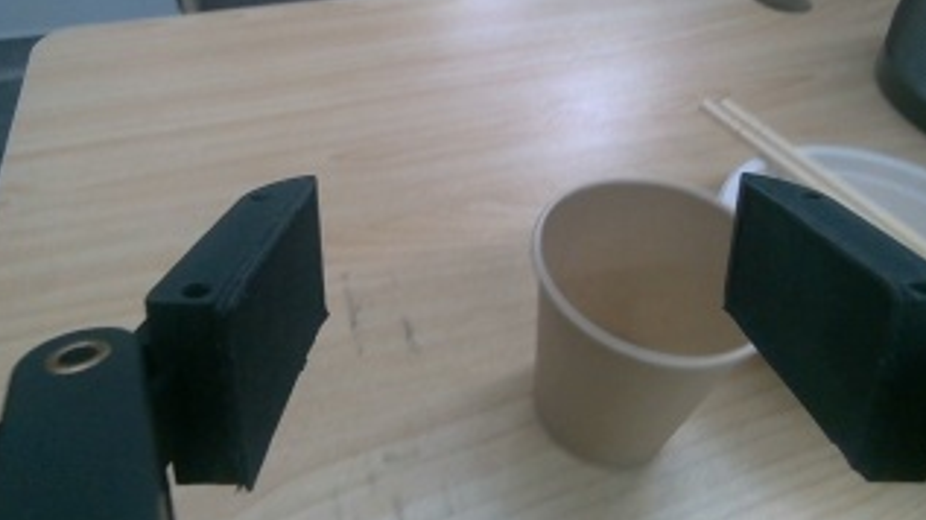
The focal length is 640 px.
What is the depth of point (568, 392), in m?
0.198
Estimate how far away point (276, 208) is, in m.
0.087
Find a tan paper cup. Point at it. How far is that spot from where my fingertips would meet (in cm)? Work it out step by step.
Where the fingertips would meet: at (516, 223), depth ≈ 11.4 cm
Tan paper cup: at (626, 308), depth ≈ 24.4 cm
Forward = object depth - fingertip depth = 24.4 - 11.4 = 13.0 cm
Right of the fingertips ≈ 5.4 cm
Down from the fingertips ≈ 4.1 cm
Straight-line distance = √(forward² + right² + down²) = √(13.0² + 5.4² + 4.1²) = 14.7 cm
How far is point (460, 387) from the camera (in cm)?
24.1
